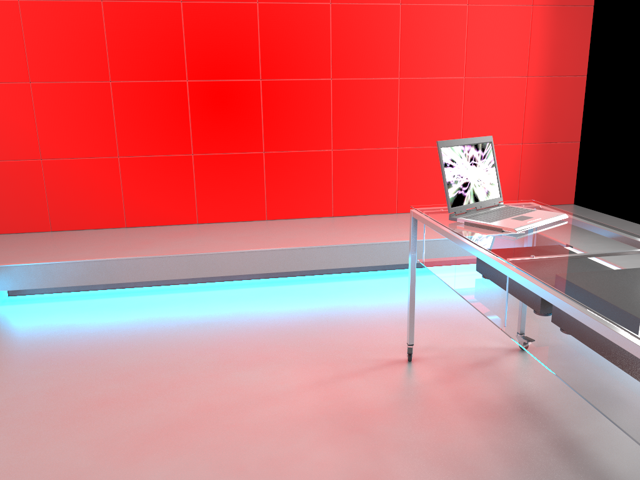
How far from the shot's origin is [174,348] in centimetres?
260

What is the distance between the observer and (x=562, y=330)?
1563 millimetres

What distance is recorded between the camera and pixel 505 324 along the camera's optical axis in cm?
161

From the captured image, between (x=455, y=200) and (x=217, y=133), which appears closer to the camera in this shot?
(x=455, y=200)

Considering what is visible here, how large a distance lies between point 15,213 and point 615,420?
3.82 metres

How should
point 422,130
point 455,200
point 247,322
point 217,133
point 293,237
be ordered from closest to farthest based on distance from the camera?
point 455,200
point 247,322
point 293,237
point 217,133
point 422,130

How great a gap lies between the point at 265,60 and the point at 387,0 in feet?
3.13

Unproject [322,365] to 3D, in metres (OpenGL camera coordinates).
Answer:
(0.01, -0.55, -2.42)

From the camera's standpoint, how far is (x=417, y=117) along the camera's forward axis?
13.5 feet

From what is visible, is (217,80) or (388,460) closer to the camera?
(388,460)

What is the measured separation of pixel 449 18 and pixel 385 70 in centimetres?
59

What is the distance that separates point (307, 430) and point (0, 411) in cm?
118

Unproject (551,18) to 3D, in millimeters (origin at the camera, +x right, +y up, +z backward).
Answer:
(1710, 1636, -4092)

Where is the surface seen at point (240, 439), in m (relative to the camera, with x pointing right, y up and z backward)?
(-0.27, -0.69, -1.90)

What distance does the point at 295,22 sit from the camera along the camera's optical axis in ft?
12.5

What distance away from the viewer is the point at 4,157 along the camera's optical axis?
369cm

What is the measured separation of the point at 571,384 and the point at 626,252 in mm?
519

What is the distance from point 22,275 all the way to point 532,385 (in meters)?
2.71

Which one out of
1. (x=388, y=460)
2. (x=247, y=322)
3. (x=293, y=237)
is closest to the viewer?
(x=388, y=460)

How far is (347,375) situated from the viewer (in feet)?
7.62

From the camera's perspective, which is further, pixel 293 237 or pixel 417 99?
pixel 417 99

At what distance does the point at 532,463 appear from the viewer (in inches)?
69.2

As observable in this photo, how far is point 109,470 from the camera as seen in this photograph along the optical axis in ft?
5.75
